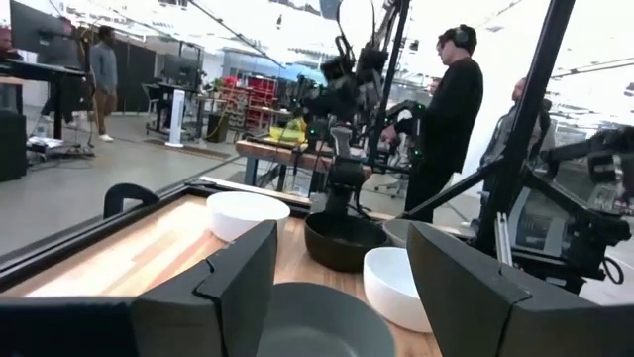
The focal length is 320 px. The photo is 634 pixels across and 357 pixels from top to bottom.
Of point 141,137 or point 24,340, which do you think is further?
point 141,137

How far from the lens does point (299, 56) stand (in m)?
4.882

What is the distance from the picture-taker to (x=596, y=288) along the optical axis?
31.43 inches

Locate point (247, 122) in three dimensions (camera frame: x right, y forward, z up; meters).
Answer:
(-1.110, 4.940, 0.896)

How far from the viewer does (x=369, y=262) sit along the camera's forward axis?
0.497m

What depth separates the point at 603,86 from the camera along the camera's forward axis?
3548mm

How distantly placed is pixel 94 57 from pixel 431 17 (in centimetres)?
426.3

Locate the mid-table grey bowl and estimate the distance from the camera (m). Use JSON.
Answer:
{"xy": [317, 322], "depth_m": 0.398}

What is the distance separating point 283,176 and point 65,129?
3783 millimetres

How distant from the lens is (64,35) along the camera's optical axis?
3.407 m

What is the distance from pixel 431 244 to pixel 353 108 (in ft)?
1.906

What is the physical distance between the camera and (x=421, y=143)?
66.34 inches

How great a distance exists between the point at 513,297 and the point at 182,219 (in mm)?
651

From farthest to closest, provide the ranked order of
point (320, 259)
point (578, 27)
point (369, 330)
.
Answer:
point (578, 27), point (320, 259), point (369, 330)

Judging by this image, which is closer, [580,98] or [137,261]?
[137,261]

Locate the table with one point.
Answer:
[188,260]

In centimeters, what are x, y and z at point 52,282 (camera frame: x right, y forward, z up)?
(-32.0, 38.2, -12.2)

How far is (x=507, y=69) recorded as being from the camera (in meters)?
3.980

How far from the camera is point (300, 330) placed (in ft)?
1.280
